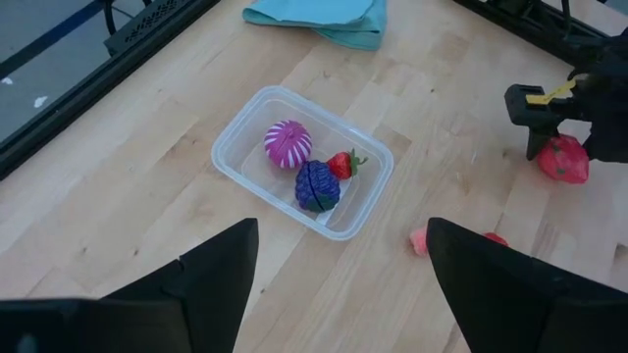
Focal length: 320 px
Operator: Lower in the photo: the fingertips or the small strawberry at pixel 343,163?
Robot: the fingertips
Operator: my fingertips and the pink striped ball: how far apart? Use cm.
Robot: 25.3
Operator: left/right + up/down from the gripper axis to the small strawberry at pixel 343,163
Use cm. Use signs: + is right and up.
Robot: [2.0, -5.1]
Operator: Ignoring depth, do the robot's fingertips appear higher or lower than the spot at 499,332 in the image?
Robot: higher
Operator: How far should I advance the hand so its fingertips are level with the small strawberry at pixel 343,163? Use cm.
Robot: 25.0
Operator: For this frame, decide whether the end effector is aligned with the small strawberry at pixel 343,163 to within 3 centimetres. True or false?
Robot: false
